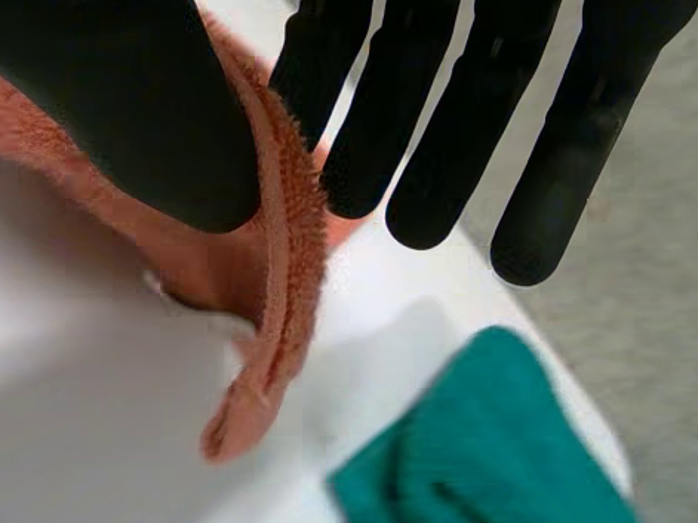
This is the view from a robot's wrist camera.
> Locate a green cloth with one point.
(x=498, y=520)
